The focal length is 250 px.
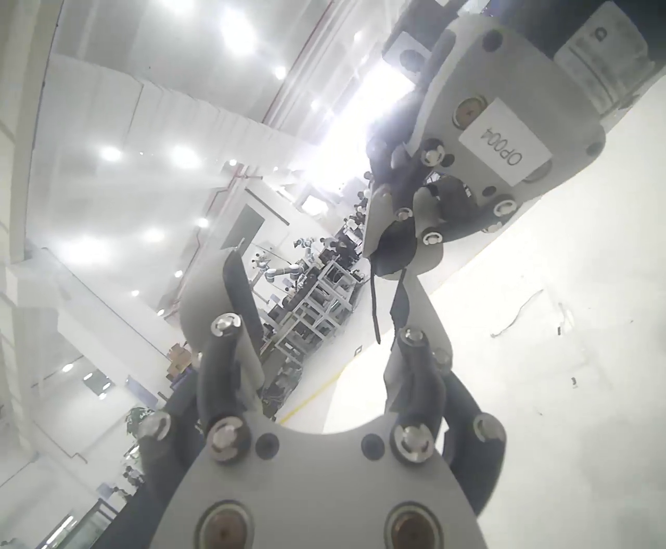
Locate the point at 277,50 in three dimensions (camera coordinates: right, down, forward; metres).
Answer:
(-0.773, -3.682, 3.913)

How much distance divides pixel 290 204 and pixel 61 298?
197.51 inches

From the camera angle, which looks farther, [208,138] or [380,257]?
[208,138]

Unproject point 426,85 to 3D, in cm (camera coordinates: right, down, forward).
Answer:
(4.1, -7.5, 9.6)

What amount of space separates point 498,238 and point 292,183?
248.95 inches

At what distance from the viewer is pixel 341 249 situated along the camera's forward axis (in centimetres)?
557.8

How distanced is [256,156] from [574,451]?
19.163 feet

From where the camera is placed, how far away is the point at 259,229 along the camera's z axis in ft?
20.044

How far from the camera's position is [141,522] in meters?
0.915

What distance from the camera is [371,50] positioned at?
520.6 cm

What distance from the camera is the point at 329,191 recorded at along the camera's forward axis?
6130mm

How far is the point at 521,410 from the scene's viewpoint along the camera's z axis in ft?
0.803

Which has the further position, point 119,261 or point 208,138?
point 119,261

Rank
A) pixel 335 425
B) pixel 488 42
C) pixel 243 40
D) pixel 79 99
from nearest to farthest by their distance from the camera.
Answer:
pixel 488 42 → pixel 335 425 → pixel 79 99 → pixel 243 40

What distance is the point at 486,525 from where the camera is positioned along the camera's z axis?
0.194 meters

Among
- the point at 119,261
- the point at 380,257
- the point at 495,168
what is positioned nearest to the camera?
the point at 495,168

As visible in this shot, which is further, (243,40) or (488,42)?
(243,40)

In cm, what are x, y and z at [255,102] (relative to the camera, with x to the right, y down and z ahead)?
(-126.2, -316.2, 448.7)

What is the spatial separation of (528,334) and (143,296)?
7244 millimetres

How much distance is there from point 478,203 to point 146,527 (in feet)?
5.120

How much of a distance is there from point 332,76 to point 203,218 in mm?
4217

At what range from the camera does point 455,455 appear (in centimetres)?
6.9

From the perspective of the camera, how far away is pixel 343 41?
467.3 centimetres
